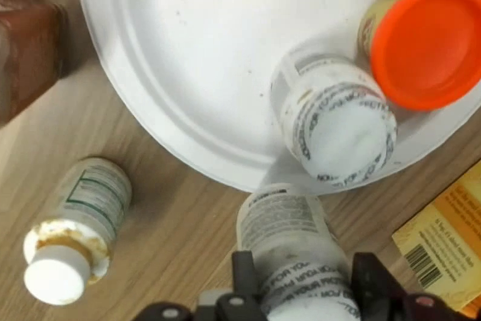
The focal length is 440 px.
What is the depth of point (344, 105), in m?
0.169
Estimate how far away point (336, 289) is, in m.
0.154
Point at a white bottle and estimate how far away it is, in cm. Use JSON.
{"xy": [343, 132], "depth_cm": 17.4}
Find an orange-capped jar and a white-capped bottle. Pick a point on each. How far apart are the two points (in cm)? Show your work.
Orange-capped jar: at (433, 48), depth ≈ 18.6 cm
White-capped bottle: at (77, 223), depth ≈ 20.8 cm
Gap across the image ≈ 17.3 cm
Depth gap = 20.8 - 18.6 = 2.2 cm
Straight-line distance = sqrt(gap across the image^2 + depth gap^2) = sqrt(17.3^2 + 2.2^2) = 17.4 cm
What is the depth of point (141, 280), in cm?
32.3
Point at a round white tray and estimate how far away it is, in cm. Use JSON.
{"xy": [174, 78], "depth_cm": 23.6}
